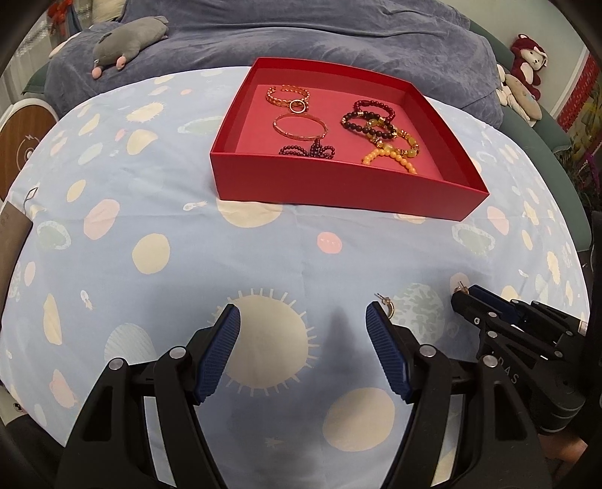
range to the red box at (339, 190):
16.8 cm
Distance (the surface at (417, 112), the surface at (107, 231)):
40.4 cm
dist the surface at (202, 258) to the surface at (235, 117):
13.3 cm
